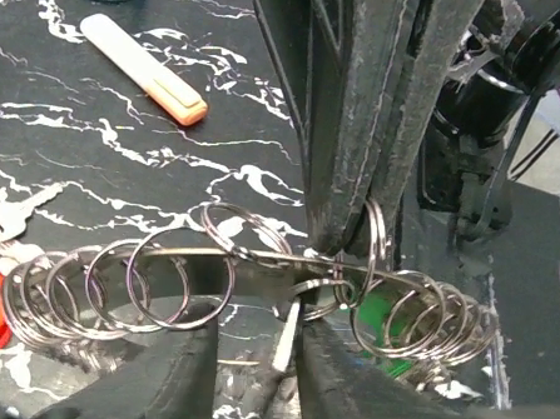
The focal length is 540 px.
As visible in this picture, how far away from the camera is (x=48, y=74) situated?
0.38 m

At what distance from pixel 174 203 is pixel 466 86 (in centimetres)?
22.2

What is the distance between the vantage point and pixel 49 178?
1.085ft

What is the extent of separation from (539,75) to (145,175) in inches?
10.23

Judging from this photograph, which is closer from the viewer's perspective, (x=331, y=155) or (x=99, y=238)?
(x=331, y=155)

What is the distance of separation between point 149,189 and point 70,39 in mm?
148

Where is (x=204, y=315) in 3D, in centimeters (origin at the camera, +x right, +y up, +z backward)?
(-1.8, -2.5, -12.7)

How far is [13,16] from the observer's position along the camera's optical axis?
40.4 cm

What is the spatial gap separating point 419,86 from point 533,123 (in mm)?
426

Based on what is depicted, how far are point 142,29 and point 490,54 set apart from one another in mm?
256

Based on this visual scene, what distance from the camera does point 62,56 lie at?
1.287ft

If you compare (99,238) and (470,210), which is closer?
(99,238)

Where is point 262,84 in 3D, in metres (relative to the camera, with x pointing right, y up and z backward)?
(-0.014, 0.096, -0.426)

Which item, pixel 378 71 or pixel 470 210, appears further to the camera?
pixel 470 210

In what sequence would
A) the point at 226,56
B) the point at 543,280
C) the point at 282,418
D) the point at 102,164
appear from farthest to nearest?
the point at 226,56 → the point at 543,280 → the point at 102,164 → the point at 282,418

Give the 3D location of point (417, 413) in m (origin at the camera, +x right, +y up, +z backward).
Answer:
(0.019, -0.028, -0.074)

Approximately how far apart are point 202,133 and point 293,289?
0.907 feet

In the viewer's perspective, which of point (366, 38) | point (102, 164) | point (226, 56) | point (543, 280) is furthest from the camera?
point (226, 56)

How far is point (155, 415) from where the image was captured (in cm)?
7.1

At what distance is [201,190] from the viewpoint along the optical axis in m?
0.35

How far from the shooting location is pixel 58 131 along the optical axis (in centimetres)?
35.2

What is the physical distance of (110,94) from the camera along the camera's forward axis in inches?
15.06

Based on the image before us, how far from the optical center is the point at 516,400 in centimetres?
31.6
